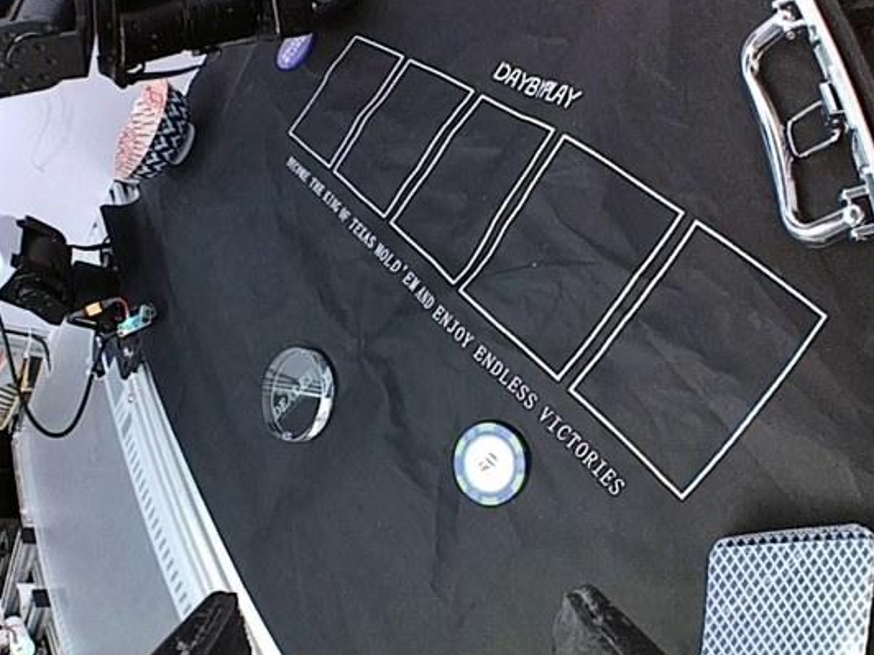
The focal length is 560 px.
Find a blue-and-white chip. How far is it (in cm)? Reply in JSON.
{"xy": [492, 462], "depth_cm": 25.9}
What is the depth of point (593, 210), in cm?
24.8
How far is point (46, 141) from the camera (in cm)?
60.0
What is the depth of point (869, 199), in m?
0.146
